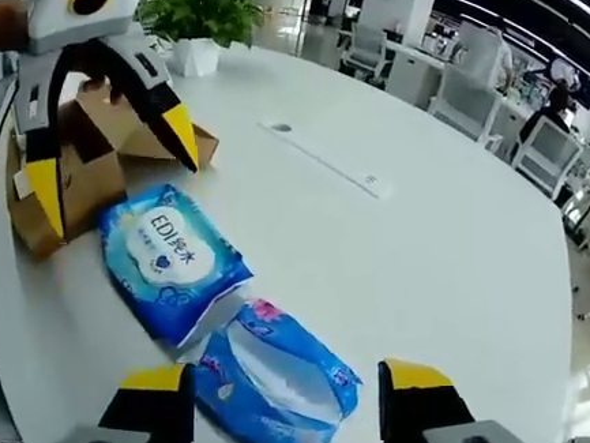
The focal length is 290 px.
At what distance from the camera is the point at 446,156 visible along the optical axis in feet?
2.09

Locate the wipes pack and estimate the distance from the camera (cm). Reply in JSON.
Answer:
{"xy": [172, 258], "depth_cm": 26.0}

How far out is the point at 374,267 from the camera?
0.34 meters

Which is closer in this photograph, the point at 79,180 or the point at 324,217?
the point at 79,180

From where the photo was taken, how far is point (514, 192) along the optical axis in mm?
597

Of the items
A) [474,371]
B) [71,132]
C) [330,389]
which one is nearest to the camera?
[330,389]

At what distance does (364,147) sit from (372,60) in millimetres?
2868

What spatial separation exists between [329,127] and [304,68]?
527 millimetres

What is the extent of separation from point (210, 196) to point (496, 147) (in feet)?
7.04

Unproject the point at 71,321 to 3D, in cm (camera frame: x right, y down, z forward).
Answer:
(-23.4, 10.0, 22.0)

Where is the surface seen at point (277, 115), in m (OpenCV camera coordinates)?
(-0.038, -0.239, 0.613)

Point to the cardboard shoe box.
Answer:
[75,164]

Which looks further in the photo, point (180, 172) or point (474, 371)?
point (180, 172)

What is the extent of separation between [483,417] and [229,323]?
0.29 meters

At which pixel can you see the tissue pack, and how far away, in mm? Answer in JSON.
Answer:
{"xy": [274, 382], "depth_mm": 173}

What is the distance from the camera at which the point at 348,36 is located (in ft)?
9.52

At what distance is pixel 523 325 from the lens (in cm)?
30.6

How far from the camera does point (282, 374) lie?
0.585ft

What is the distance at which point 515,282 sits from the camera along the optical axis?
36.4 centimetres

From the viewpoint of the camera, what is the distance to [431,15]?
4.52 metres
